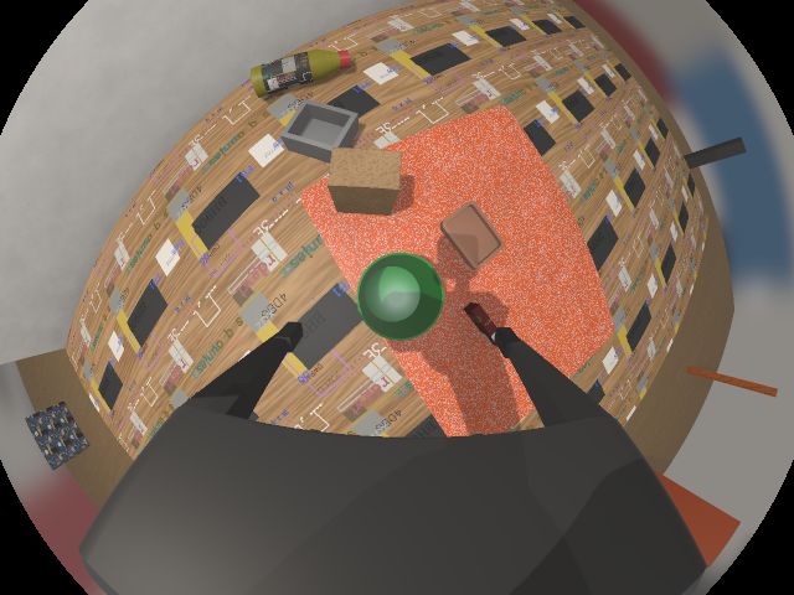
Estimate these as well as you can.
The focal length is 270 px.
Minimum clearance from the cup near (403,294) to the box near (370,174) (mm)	54 mm
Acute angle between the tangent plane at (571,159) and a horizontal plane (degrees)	0 deg
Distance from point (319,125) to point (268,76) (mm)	109 mm
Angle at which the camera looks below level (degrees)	83 deg
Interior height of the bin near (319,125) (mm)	32 mm
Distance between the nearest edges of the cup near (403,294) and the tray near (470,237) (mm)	61 mm
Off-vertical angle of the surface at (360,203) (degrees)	0 deg
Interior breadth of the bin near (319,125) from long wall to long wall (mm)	47 mm
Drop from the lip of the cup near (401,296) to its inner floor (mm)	73 mm
